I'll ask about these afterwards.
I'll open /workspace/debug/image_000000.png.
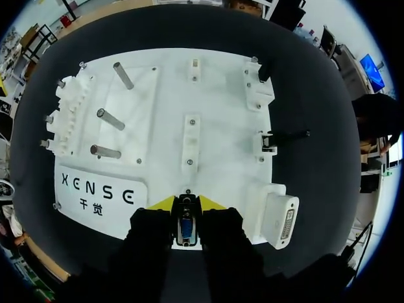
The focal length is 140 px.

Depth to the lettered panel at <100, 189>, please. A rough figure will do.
Close to 120 millimetres.
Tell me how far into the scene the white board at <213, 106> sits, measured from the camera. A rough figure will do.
About 145 millimetres from the camera.
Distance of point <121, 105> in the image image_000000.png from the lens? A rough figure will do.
Point <121, 105> in the image image_000000.png sits about 130 millimetres away.
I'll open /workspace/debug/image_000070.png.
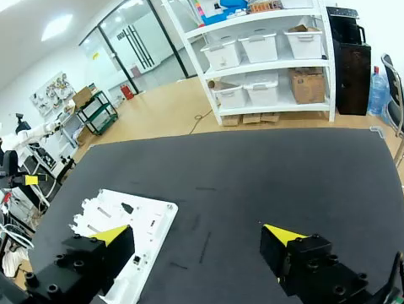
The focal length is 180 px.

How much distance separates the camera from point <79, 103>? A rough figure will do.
2743 millimetres or so.
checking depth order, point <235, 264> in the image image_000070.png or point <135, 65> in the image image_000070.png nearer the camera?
Point <235, 264> in the image image_000070.png is in front.
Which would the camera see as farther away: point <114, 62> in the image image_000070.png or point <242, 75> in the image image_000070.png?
Point <114, 62> in the image image_000070.png is more distant.
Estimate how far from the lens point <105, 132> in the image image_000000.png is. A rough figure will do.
Close to 126 millimetres.
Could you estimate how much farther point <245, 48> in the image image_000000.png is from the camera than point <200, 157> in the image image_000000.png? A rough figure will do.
Around 35 millimetres deeper.
